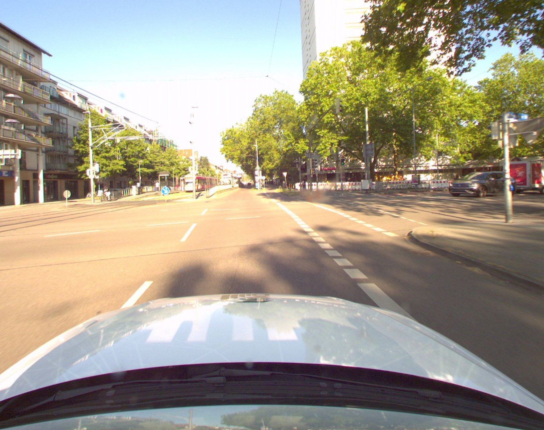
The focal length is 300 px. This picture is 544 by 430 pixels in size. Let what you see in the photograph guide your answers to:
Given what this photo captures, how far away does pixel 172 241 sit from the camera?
24.2 feet

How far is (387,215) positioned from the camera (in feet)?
39.8

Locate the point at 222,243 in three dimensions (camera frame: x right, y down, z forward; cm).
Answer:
(-119, 65, 711)

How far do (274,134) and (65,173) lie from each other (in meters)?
43.7

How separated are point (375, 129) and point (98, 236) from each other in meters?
33.3

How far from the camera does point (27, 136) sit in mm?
36165

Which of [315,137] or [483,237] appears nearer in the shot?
[483,237]

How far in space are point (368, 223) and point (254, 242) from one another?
4620 millimetres

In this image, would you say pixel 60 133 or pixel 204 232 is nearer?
pixel 204 232

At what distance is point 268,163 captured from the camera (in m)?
67.2

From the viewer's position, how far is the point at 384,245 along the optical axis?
23.5ft

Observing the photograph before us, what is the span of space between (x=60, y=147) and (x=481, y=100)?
60.0m

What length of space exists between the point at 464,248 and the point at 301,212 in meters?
7.15

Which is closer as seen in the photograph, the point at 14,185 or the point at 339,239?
the point at 339,239

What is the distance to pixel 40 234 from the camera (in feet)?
28.0

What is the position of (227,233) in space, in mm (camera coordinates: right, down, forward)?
(-1273, 500, 8362)

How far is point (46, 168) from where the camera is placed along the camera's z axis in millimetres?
39671

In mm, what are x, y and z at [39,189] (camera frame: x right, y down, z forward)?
(-28755, -3022, 34093)

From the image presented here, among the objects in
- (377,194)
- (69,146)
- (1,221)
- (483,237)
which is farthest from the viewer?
(69,146)

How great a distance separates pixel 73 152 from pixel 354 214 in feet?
169

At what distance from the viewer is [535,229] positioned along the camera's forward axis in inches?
324

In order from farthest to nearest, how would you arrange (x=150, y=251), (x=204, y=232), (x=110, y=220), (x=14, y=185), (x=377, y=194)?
(x=14, y=185) > (x=377, y=194) > (x=110, y=220) > (x=204, y=232) > (x=150, y=251)

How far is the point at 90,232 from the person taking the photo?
857 cm
